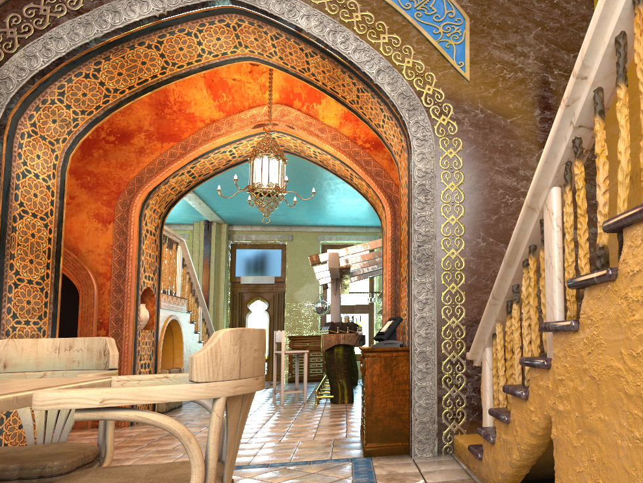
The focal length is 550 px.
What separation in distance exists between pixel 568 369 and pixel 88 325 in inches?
300

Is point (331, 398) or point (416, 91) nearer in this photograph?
point (416, 91)

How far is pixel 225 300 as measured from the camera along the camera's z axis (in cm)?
1636

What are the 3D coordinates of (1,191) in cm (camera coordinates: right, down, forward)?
(-272, -41, 571)

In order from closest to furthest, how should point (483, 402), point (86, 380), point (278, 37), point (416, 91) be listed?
1. point (86, 380)
2. point (483, 402)
3. point (416, 91)
4. point (278, 37)

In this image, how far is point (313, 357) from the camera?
1558 centimetres

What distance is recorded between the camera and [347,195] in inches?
518

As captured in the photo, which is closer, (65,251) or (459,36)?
(459,36)

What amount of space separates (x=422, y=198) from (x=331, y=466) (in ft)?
8.62

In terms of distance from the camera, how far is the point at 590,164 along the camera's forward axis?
553 cm

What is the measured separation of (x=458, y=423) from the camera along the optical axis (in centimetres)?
513

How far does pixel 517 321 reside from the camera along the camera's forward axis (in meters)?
3.46

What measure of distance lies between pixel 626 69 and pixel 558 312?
4.03 feet

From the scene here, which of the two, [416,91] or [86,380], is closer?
[86,380]

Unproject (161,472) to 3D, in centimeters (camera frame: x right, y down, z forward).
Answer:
(-55, 83, 211)

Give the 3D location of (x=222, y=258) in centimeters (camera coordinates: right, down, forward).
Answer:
(-263, 50, 1634)

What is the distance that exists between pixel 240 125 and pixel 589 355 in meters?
7.56

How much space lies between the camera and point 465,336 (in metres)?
5.27

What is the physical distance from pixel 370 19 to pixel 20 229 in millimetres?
3849

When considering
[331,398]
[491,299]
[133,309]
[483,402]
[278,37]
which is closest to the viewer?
[491,299]

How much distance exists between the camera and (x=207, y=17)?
20.0 feet

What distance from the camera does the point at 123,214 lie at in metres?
8.92

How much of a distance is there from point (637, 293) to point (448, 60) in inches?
176
